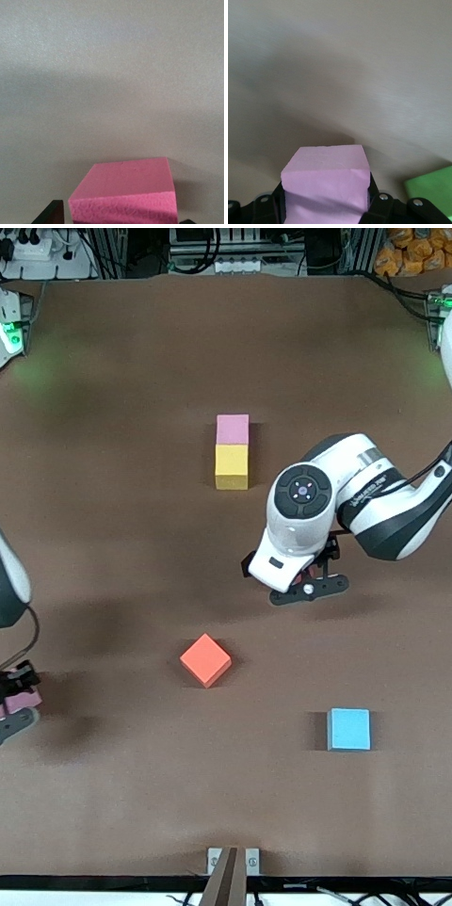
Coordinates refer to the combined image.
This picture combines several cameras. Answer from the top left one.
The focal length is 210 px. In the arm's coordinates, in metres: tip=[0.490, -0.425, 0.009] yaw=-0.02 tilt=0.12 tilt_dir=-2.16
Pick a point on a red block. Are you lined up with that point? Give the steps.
Red block: pixel (123, 212)
Going straight down, the gripper lands at: (126, 212)
Offset right in the picture ≈ 0.005 m
Offset up in the picture ≈ 0.028 m
Picture right, in the arm's axes = (cos(yaw), sin(yaw)) = (cos(-0.02), sin(-0.02)) = (1.000, -0.020)
Picture up, in the arm's axes = (-sin(yaw), cos(yaw)) = (0.020, 1.000)
Move = offset right × picture right + offset up × picture up = 0.005 × (1.000, -0.020) + 0.028 × (0.020, 1.000) = (0.006, 0.028) m
Goal = tip + move = (0.490, -0.425) + (0.006, 0.028) = (0.496, -0.397) m
Length of the move = √(0.006² + 0.028²) = 0.029 m
Lined up (within 0.02 m)? 0.029 ≥ 0.02, so no
